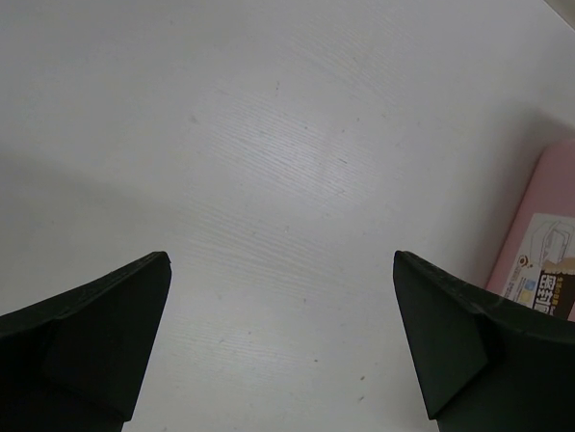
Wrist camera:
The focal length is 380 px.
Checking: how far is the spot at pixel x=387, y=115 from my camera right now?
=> 38.6 centimetres
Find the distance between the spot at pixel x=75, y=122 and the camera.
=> 28.8 centimetres
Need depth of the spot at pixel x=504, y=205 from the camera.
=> 46.8 centimetres
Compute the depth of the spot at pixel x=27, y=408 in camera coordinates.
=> 7.3 centimetres
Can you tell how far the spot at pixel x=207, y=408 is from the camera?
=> 37.4 centimetres
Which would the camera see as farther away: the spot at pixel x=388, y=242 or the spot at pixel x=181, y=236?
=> the spot at pixel x=388, y=242
